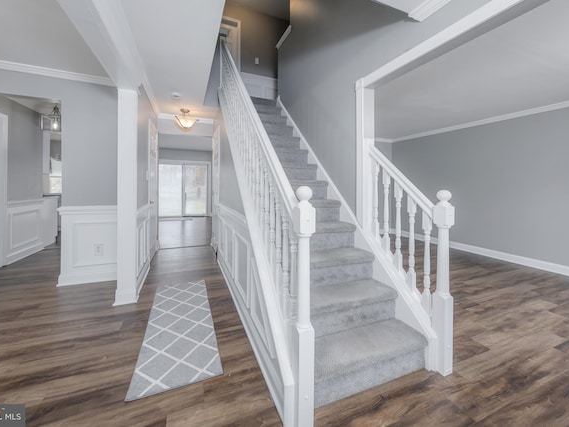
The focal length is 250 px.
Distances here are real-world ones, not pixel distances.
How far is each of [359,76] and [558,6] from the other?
4.18 feet

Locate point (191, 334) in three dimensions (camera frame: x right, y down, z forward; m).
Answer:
(-0.73, 0.95, 1.97)

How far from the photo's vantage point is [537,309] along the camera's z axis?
2.52 metres

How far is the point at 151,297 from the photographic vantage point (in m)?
2.61

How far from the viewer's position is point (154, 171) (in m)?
4.25

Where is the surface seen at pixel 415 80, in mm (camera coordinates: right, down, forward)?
(1459, -1487, 2906)

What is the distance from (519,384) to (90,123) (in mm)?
4431

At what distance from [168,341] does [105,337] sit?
0.50 metres

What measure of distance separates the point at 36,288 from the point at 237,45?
16.7 feet

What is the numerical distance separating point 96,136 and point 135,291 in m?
1.90

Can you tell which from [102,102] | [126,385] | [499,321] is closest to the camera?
[126,385]

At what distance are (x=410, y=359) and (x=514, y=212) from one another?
3.88m

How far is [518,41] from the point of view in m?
2.14

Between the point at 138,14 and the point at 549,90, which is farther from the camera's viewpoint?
the point at 549,90

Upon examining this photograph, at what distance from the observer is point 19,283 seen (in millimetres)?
2840

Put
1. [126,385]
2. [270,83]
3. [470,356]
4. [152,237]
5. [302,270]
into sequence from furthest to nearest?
1. [270,83]
2. [152,237]
3. [470,356]
4. [126,385]
5. [302,270]

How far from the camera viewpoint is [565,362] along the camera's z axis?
176 centimetres

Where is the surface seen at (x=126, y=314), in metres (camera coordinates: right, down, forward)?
(-1.43, 0.91, 2.25)

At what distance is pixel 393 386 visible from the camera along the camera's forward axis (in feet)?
4.96

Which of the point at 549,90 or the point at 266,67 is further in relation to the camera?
the point at 266,67

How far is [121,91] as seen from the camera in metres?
2.43

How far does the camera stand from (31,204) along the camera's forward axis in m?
4.05

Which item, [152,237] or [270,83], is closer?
[152,237]
